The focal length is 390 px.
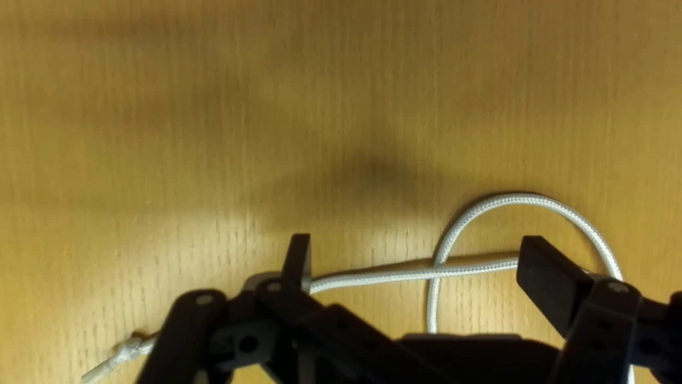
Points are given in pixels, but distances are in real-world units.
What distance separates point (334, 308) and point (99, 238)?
170mm

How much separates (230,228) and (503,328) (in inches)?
6.98

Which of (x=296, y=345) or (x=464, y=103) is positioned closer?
(x=296, y=345)

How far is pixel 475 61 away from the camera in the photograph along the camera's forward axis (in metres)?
0.222

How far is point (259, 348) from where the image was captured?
0.374 feet

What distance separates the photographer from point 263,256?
0.221 metres

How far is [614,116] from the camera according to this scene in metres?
0.236

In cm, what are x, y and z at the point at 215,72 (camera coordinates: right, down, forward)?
(-6.7, -6.4, 20.6)

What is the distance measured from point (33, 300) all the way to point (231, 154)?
130 millimetres

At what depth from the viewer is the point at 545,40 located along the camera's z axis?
22.6 centimetres

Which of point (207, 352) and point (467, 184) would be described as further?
point (467, 184)

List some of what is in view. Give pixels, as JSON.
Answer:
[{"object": "rope", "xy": [384, 276]}]

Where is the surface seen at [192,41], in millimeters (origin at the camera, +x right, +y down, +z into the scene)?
(-78, -79, 203)

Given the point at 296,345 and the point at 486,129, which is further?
the point at 486,129

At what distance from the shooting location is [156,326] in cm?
21.8

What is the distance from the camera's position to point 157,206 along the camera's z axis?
21.1cm

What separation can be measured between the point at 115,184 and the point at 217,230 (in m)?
0.057

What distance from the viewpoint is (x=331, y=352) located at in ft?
0.275
